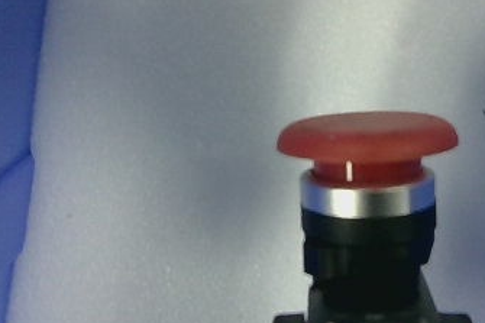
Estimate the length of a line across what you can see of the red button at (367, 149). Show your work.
Physical size ≈ 3.6 cm
Opposite edges: (280, 149), (446, 149)
Size in the image = 446 - 280 = 166 px
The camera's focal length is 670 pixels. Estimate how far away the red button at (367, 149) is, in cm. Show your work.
Distance from the camera = focal length · physical size / size in the image = 670 · 3.6 / 166 = 14.5 cm
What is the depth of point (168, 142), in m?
0.215
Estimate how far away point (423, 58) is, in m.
0.211
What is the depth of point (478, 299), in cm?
23.0
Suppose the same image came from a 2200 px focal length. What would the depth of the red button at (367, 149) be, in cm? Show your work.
Distance from the camera = focal length · physical size / size in the image = 2200 · 3.6 / 166 = 47.7 cm
